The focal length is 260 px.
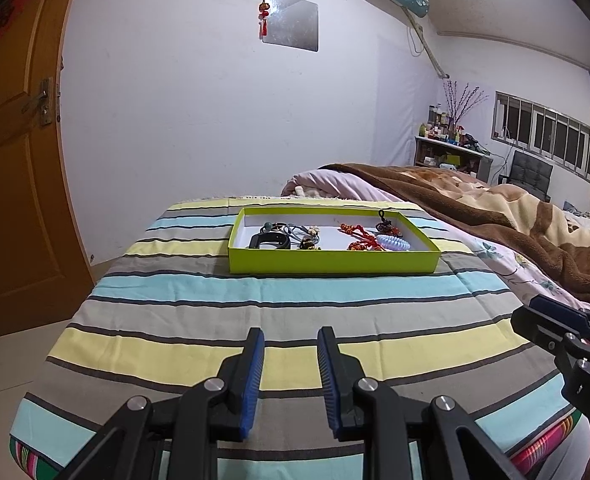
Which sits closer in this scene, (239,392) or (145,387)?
(239,392)

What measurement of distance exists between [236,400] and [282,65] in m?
1.618

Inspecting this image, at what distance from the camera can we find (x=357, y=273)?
316mm

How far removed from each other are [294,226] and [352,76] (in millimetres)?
1689

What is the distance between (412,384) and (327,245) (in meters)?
0.238

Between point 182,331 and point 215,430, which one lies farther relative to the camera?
point 182,331

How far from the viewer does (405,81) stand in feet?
6.141

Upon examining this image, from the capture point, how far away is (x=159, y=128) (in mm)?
1063

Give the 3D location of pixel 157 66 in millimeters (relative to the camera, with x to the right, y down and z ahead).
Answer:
(-647, -867, 918)

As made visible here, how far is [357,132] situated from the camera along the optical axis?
1788 mm

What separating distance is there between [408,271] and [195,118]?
49.05 inches

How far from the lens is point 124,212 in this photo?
110.9 cm

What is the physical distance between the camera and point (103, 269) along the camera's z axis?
3.649 ft

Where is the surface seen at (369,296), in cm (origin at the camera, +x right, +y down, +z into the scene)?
(8.3, 6.2, 27.5)

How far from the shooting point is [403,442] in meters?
0.047

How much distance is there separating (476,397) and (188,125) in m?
1.406

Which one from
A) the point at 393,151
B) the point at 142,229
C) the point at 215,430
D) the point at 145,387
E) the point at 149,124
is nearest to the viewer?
the point at 215,430

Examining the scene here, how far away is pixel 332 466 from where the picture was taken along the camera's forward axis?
112mm

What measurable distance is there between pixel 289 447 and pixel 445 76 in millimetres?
3177

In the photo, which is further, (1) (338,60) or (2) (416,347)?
(1) (338,60)

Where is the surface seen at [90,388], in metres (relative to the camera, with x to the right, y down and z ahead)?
(-0.169, 0.117, 0.136)

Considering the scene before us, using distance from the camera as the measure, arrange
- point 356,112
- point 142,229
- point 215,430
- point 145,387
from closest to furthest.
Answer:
point 215,430 < point 145,387 < point 142,229 < point 356,112

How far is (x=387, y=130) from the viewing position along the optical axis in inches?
77.57
